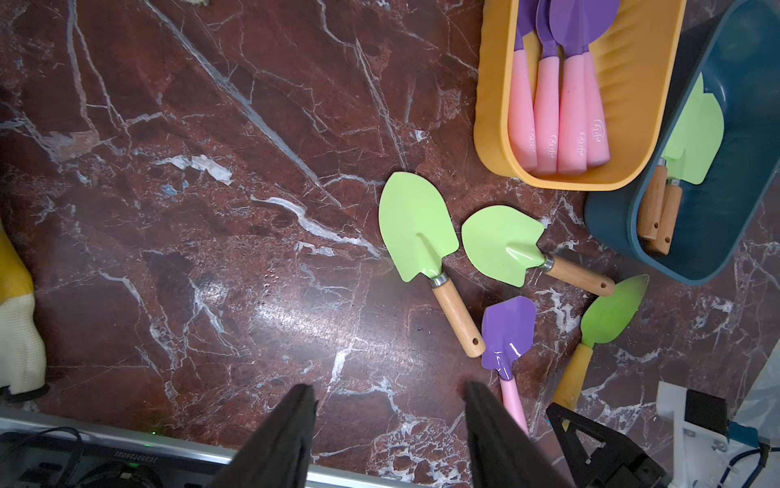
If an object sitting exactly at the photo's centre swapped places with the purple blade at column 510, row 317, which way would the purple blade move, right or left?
Left.
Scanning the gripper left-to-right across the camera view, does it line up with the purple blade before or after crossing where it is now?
After.
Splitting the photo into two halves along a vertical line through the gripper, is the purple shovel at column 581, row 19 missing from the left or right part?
Left.
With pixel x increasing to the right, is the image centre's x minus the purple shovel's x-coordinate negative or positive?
Negative.
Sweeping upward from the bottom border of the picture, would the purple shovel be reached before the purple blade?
No.
